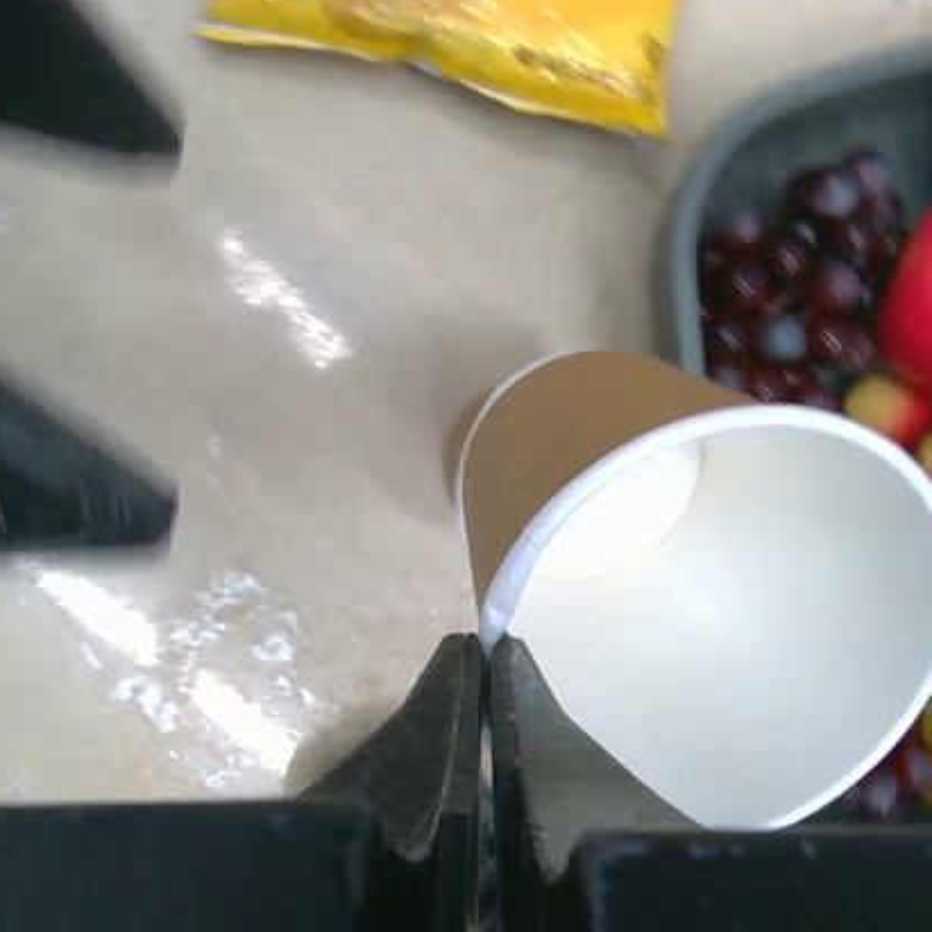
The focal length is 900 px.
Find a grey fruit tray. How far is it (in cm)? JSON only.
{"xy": [894, 100], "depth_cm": 35.1}
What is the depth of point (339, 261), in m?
0.347
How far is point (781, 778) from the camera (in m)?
0.172
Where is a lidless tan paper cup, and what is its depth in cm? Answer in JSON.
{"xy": [722, 572], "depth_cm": 19.8}
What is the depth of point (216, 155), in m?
0.328
